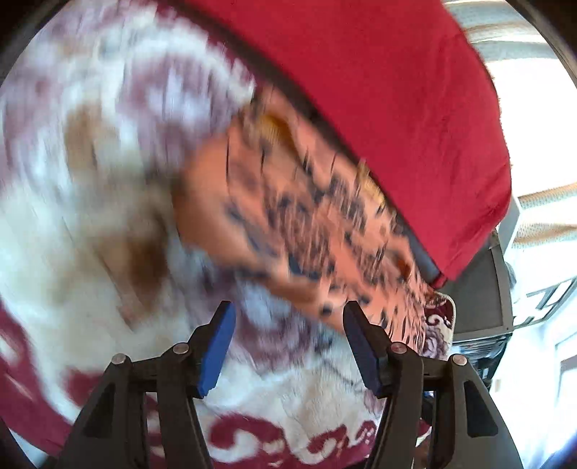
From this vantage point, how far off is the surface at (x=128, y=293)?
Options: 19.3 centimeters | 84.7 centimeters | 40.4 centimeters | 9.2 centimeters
9.2 centimeters
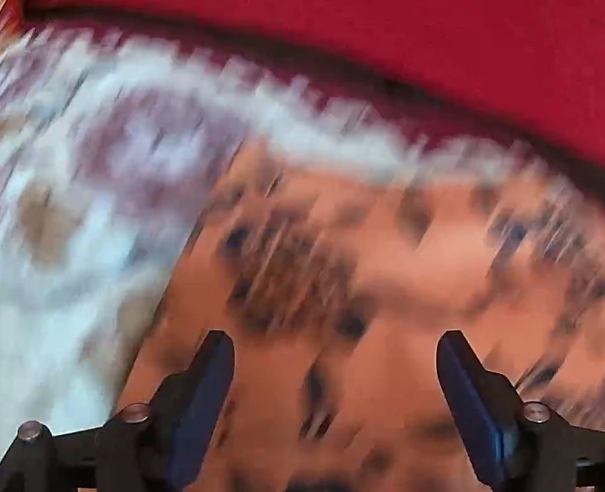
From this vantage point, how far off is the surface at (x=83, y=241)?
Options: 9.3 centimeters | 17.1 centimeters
17.1 centimeters
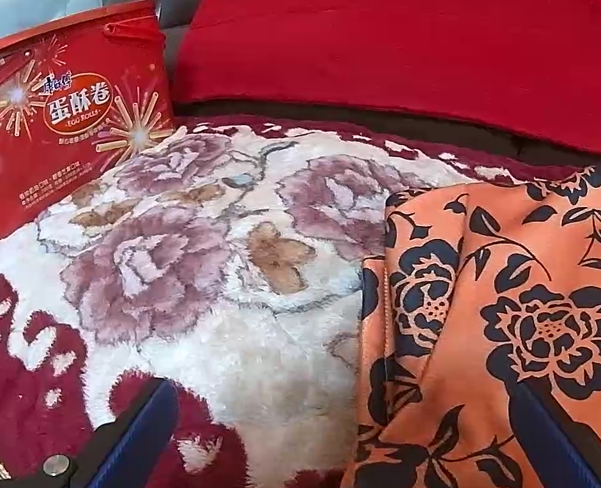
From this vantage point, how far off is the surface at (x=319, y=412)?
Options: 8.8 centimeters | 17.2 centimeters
17.2 centimeters
